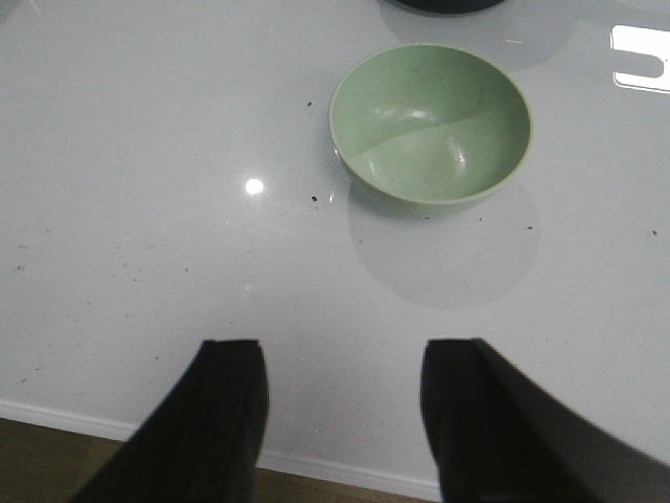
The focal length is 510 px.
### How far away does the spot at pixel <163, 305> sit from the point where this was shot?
34.5 centimeters

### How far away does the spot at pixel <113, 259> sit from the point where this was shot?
36.0 centimeters

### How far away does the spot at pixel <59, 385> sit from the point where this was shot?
32.2 centimeters

